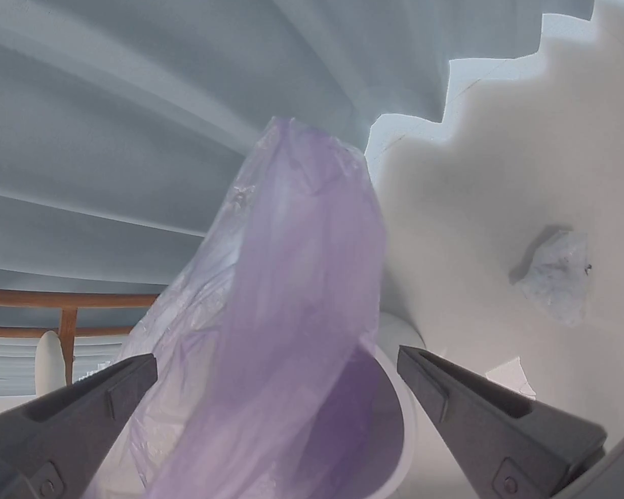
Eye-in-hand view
Question: The spot at (394, 1) is how far from the camera?
[A] 19.3 centimetres
[B] 34.1 centimetres
Answer: A

Question: The spot at (114, 182) is how far from the camera?
[A] 27.8 centimetres
[B] 42.6 centimetres
Answer: A

Question: The spot at (343, 116) is how far from the camera?
[A] 40.2 centimetres
[B] 58.4 centimetres
[C] 27.6 centimetres
Answer: A

